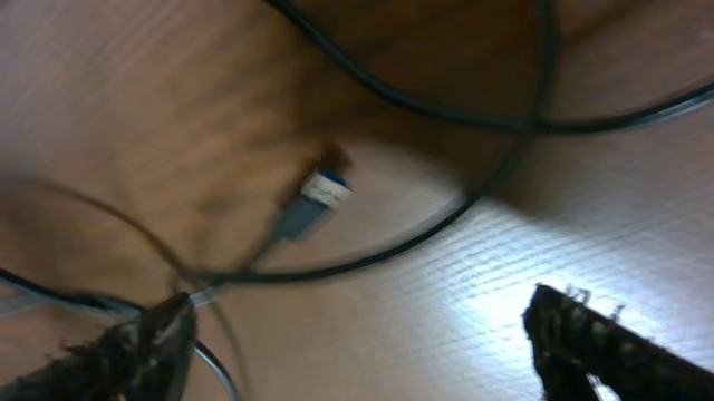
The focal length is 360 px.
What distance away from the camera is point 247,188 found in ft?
0.532

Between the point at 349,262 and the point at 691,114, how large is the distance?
0.397 ft

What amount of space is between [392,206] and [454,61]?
0.056 m

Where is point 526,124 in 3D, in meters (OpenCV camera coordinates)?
(0.056, -0.024, 0.117)

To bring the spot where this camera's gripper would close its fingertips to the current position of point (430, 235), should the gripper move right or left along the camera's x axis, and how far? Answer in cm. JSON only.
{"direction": "right", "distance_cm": 2.9}

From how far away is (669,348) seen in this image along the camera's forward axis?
0.388ft

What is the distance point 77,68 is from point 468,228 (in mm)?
202

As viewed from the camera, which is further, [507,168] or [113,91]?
[113,91]

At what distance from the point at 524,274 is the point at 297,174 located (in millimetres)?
95

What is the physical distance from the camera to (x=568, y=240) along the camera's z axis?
121mm

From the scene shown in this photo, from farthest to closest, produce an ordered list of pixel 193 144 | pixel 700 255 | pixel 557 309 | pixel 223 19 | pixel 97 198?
pixel 97 198, pixel 193 144, pixel 223 19, pixel 700 255, pixel 557 309

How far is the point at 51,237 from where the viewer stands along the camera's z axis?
0.734 feet

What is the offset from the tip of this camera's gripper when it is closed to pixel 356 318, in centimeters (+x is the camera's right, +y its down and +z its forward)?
(0.1, 1.7, 6.4)

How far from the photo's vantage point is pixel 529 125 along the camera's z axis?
0.382ft

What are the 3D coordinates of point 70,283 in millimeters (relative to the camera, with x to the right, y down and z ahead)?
(-181, 54, 229)

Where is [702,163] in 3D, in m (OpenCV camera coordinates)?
(0.101, -0.010, 0.104)

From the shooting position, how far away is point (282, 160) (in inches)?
5.98

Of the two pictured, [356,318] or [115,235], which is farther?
[115,235]

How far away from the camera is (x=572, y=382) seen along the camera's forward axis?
8.2 cm

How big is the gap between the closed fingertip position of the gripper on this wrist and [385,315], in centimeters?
6.2

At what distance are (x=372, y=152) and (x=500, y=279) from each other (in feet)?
0.219

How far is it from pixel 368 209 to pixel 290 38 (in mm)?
72

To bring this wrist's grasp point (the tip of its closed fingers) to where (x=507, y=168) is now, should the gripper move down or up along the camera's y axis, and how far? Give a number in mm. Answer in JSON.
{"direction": "up", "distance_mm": 45}

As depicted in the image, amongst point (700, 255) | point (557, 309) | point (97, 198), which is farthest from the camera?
point (97, 198)

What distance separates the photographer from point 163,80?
163 mm

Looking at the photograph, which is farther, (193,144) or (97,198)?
(97,198)

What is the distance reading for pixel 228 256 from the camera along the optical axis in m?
0.176
